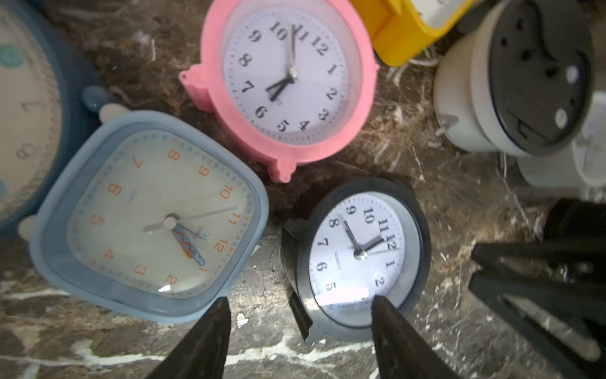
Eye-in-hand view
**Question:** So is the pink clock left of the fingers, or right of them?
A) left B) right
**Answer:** A

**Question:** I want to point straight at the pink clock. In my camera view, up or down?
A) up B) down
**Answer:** A

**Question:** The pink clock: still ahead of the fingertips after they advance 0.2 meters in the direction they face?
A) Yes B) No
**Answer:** B

